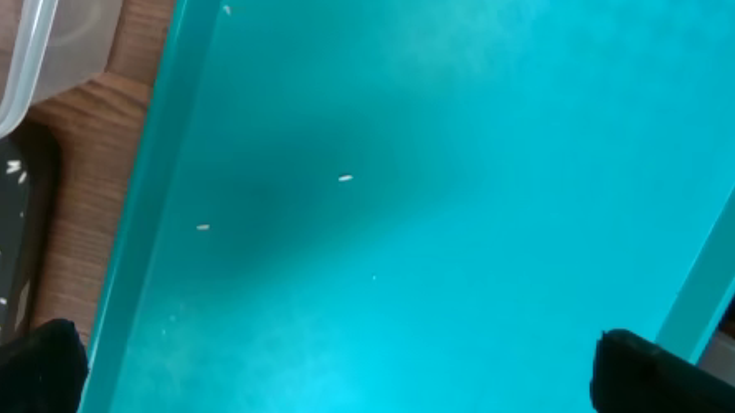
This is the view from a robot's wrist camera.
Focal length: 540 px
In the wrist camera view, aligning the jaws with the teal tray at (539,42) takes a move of 9.4 centimetres right and 1.1 centimetres up.
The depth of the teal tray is 25.2 centimetres.
